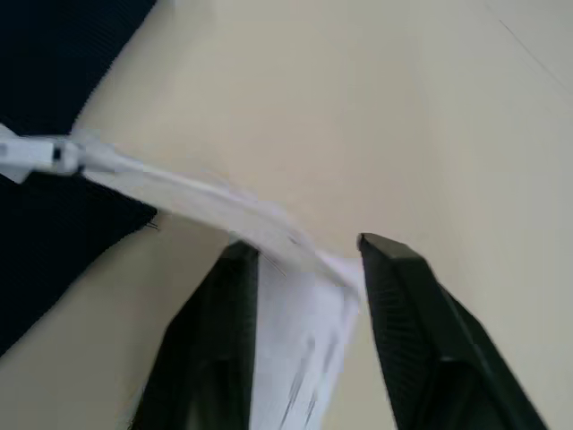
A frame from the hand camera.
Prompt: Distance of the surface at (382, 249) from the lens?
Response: 3.2 in.

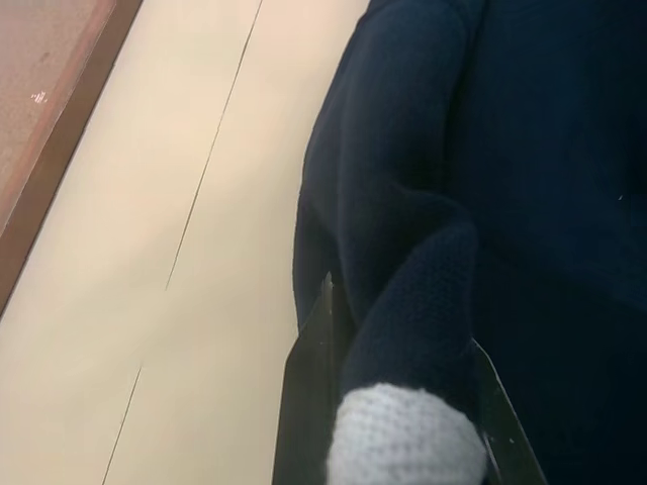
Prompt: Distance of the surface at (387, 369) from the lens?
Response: 2.1 in.

